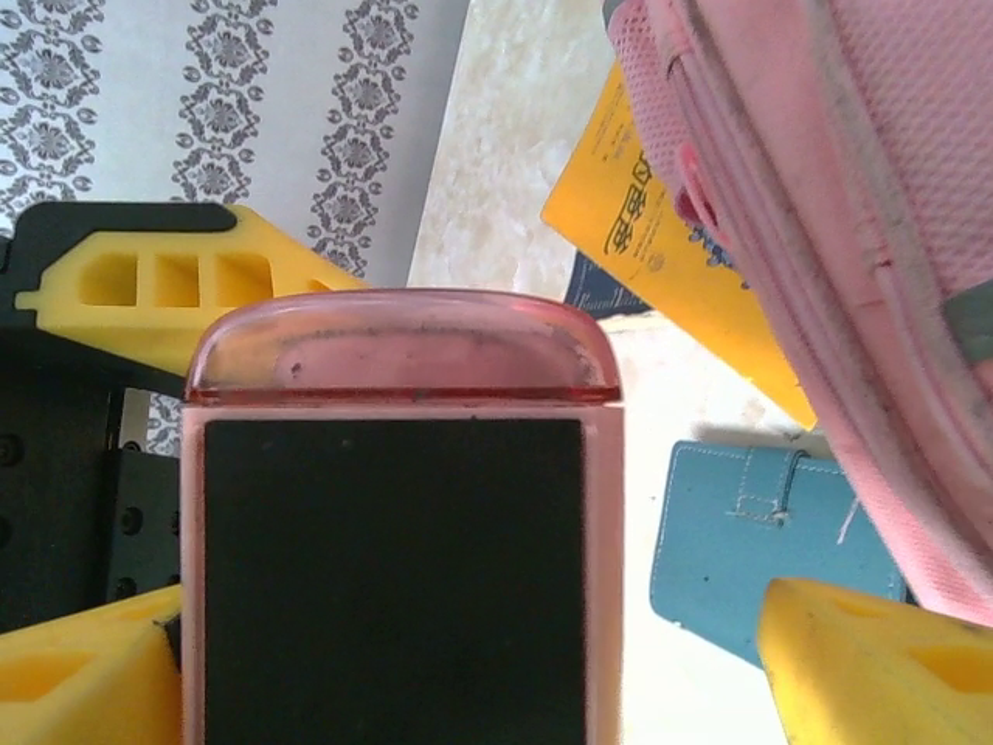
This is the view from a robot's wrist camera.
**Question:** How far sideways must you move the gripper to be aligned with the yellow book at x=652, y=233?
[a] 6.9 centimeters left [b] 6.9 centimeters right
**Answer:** [b] 6.9 centimeters right

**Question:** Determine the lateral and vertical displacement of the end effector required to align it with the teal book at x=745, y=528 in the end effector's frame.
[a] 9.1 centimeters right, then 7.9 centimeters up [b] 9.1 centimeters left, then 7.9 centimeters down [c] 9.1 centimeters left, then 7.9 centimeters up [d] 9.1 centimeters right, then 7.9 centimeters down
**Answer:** [d] 9.1 centimeters right, then 7.9 centimeters down

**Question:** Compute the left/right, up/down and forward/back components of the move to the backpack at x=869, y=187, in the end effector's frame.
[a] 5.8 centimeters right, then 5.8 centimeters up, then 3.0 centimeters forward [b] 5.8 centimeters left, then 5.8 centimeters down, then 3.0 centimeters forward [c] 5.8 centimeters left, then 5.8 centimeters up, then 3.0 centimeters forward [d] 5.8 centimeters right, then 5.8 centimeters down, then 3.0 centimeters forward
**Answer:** [a] 5.8 centimeters right, then 5.8 centimeters up, then 3.0 centimeters forward

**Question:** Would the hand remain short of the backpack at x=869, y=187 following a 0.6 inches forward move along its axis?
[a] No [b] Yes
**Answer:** [b] Yes

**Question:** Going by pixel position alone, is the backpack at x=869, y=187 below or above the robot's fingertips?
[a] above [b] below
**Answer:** [a] above

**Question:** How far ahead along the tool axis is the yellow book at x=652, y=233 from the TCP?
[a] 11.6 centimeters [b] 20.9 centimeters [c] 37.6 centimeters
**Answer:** [b] 20.9 centimeters

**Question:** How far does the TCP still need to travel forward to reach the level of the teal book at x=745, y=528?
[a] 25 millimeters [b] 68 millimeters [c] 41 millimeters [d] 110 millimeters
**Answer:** [d] 110 millimeters

